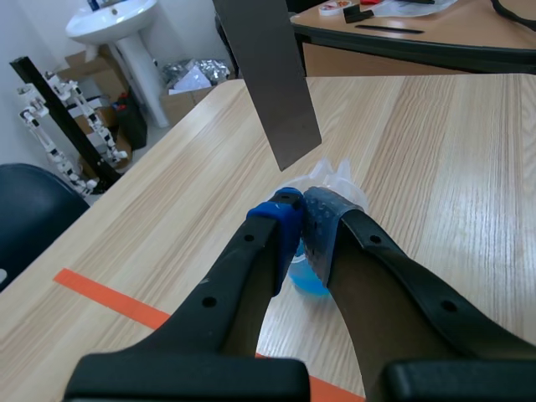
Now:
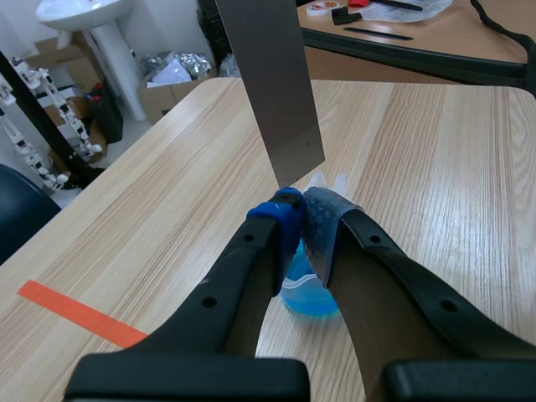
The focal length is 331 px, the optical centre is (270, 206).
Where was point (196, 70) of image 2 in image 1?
[215, 76]
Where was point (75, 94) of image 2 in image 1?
[102, 104]
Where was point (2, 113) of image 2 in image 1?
[37, 124]
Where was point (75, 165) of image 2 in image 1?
[103, 171]
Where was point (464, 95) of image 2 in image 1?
[475, 84]
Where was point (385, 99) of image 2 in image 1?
[395, 92]
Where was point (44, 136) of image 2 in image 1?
[75, 145]
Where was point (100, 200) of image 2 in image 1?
[125, 196]
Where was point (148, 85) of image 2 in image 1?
[170, 92]
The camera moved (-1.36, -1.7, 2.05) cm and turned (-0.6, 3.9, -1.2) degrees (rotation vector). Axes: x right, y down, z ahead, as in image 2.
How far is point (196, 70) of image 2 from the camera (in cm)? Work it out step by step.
In image 1: (215, 76)
Lens distortion: small
With the camera's turn undone = (215, 76) rotated by (0.6, -3.9, 1.2) degrees = (194, 69)
Disparity in x = 194 - 196 = -2 px, too small to triangulate
Depth: about 217.5 cm
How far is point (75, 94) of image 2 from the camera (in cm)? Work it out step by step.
In image 1: (102, 104)
Lens distortion: small
With the camera's turn undone = (102, 104) rotated by (0.6, -3.9, 1.2) degrees = (74, 92)
Disparity in y = 92 - 94 = -2 px, too small to triangulate
Depth: about 205.2 cm
